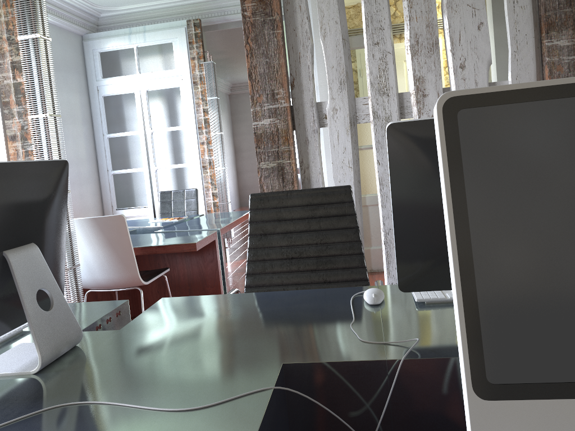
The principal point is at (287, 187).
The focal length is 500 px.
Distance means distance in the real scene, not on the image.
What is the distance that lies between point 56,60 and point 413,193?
5120 millimetres

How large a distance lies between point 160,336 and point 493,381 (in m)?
0.95

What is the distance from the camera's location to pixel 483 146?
536 millimetres

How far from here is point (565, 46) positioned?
2069mm

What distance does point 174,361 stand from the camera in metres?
1.11

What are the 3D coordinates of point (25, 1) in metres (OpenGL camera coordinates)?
(-1.30, 0.92, -2.47)

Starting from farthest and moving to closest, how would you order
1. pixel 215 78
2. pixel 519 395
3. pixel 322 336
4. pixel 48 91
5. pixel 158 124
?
pixel 158 124 → pixel 215 78 → pixel 48 91 → pixel 322 336 → pixel 519 395

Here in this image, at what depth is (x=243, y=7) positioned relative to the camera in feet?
7.39

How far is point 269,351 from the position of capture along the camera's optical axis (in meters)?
1.11

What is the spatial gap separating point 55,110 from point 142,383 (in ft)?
6.44

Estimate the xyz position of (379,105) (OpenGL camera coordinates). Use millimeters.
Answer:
(414, 370, -2241)

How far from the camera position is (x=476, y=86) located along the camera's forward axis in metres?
2.18

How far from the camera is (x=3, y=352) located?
1.28m

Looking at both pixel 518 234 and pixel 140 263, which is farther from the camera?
pixel 140 263

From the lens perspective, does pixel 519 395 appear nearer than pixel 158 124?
Yes

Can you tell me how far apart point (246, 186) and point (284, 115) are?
10.1 m

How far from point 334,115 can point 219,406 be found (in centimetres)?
160

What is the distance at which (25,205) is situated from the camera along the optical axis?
1.21 meters

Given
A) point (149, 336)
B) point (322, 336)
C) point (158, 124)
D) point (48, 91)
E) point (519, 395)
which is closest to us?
point (519, 395)

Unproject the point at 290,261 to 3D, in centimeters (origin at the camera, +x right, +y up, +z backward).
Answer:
(1, -29, -196)

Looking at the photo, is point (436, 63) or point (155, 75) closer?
point (436, 63)

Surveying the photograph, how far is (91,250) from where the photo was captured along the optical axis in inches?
117

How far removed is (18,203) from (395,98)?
159 cm
